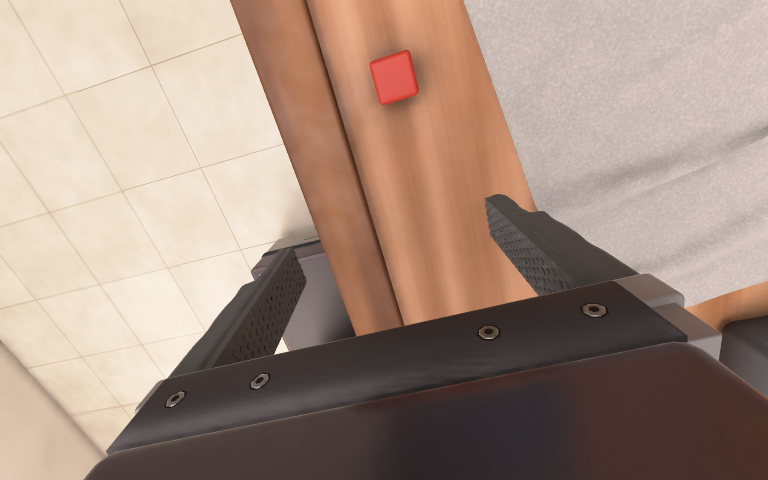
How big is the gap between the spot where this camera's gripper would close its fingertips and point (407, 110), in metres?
0.118

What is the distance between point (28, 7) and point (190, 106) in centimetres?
46.7

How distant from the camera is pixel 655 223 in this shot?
0.892 ft

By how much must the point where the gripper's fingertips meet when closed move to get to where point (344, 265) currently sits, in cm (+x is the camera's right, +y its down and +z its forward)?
(-4.0, 2.2, 10.8)

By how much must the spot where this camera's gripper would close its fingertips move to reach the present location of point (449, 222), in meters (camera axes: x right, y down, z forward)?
(0.053, -0.016, 0.095)

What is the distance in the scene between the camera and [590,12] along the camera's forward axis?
0.712ft

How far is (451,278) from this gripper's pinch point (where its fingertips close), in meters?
0.136

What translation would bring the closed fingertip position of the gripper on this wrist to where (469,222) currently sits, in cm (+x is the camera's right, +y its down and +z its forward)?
(7.0, -1.6, 9.4)

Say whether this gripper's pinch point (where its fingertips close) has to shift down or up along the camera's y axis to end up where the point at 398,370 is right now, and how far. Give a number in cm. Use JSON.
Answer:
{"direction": "down", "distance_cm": 2.4}

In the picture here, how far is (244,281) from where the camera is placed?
1.201m

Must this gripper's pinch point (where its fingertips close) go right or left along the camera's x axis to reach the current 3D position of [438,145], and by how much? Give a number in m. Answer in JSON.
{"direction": "right", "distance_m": 0.039}

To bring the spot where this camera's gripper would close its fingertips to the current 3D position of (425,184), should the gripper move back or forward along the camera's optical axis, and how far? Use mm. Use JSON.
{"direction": "forward", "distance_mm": 83}

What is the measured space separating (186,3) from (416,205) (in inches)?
39.65

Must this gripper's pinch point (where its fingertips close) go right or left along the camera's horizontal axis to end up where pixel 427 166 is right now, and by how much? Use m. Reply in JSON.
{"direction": "right", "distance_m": 0.031}

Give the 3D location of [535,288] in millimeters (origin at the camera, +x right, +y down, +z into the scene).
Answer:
(59, 19, 125)

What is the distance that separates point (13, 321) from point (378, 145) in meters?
1.905

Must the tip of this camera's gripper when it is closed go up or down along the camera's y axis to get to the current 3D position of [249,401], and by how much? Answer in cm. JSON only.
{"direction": "down", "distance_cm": 3.2}

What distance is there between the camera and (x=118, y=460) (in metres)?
0.061

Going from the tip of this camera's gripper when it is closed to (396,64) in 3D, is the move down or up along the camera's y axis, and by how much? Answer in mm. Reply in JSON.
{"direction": "up", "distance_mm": 115}

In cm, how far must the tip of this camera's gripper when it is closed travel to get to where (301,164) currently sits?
11.9
